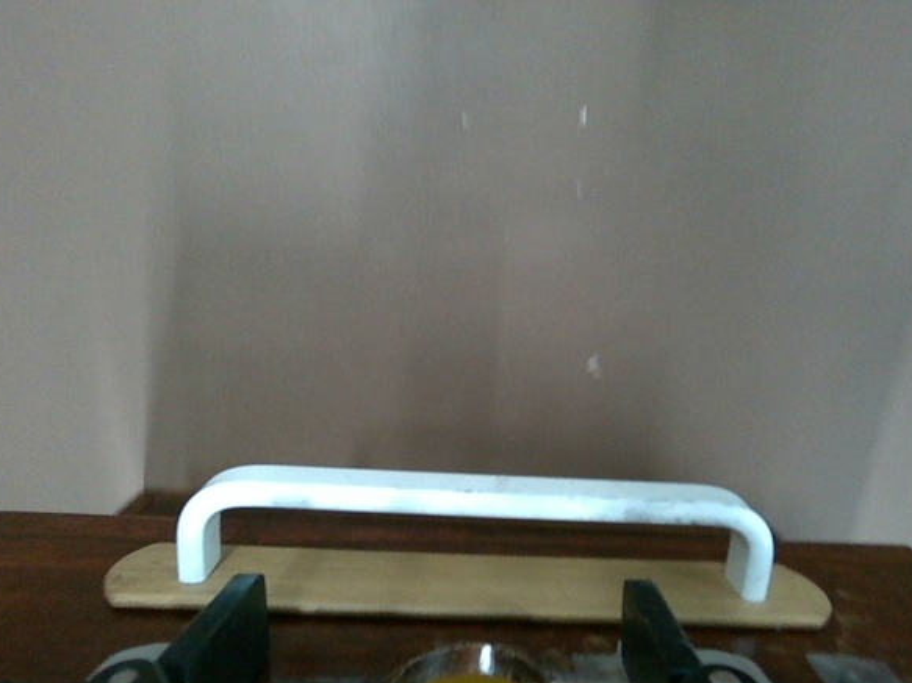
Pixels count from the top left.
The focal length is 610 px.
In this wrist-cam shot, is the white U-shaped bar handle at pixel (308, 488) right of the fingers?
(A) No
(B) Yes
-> A
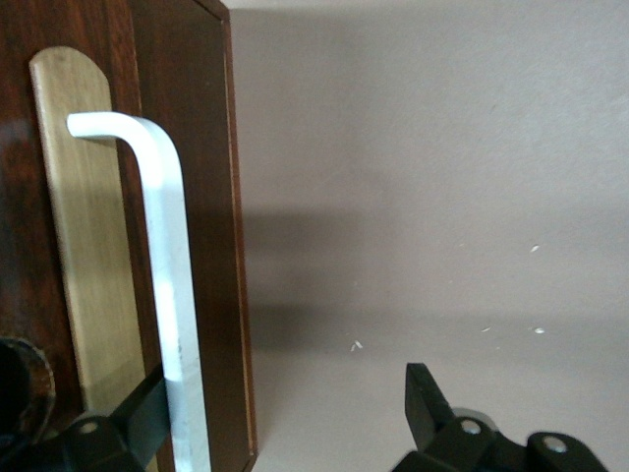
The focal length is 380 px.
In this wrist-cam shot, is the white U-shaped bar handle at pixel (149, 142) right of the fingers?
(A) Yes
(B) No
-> B
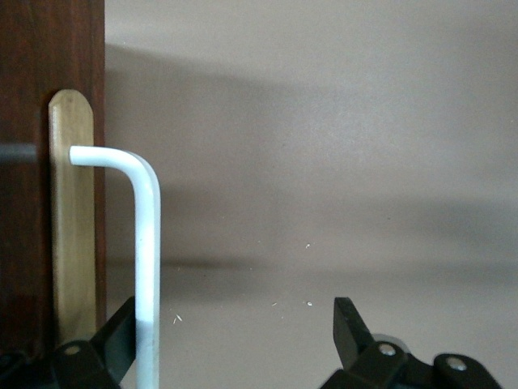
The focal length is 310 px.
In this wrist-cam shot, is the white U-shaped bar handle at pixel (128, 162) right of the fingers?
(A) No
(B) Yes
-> A
